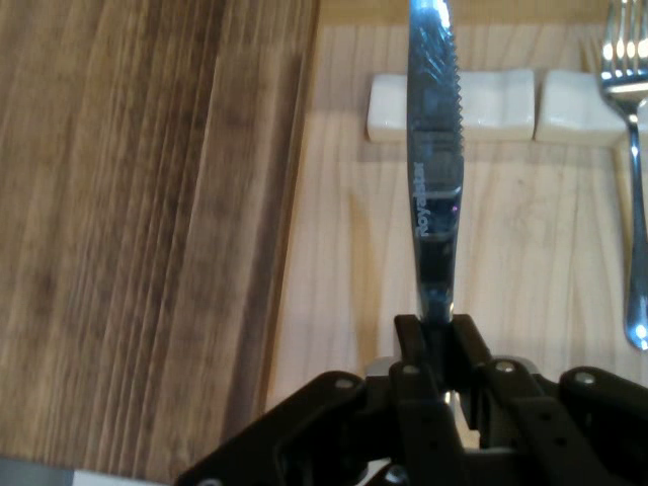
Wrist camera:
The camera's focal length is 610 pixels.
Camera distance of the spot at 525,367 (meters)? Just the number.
0.140

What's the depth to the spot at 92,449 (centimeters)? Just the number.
30.2

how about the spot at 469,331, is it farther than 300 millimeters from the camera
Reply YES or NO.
NO

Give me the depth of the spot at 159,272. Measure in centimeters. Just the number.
31.5

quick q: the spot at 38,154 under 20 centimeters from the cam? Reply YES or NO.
NO

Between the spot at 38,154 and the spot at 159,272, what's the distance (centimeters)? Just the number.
10.5

